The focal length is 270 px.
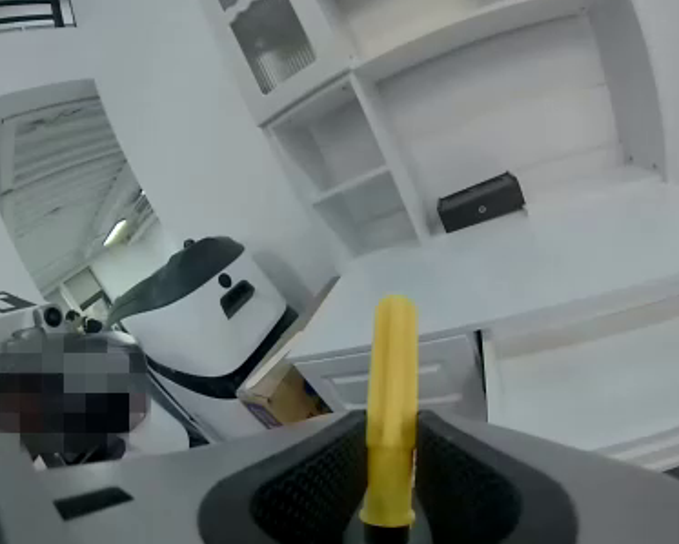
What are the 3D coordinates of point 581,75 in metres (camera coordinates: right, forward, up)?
(0.674, 0.517, 0.604)

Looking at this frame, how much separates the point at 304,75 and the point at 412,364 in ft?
2.424

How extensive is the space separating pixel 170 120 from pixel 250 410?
1.335 meters

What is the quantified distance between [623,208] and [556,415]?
1.607 ft

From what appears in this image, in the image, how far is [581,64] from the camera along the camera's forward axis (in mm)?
501

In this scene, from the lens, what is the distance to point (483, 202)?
68.6cm

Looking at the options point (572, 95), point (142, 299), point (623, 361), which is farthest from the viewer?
point (142, 299)

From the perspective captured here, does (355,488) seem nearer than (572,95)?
Yes

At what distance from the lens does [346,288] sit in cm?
77.7

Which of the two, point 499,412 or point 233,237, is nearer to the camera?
point 499,412

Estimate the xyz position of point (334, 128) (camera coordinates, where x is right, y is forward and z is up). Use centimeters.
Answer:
(-3.1, 89.4, 49.0)

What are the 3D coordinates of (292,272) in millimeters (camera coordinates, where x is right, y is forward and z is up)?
(-226, 1326, 1)

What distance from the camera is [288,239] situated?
1246 mm

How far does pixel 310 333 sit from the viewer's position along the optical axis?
0.648 m

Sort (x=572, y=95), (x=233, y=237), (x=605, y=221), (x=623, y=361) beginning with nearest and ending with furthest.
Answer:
(x=623, y=361)
(x=605, y=221)
(x=572, y=95)
(x=233, y=237)

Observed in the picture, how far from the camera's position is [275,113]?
69.5cm

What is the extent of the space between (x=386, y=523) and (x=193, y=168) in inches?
59.72

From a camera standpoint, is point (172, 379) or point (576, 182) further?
point (172, 379)

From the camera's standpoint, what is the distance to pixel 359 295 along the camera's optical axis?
69.6cm

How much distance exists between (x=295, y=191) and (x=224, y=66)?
0.712 m

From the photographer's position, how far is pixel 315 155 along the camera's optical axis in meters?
0.909

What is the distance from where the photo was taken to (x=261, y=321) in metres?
1.047

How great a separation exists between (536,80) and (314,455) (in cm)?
99.0
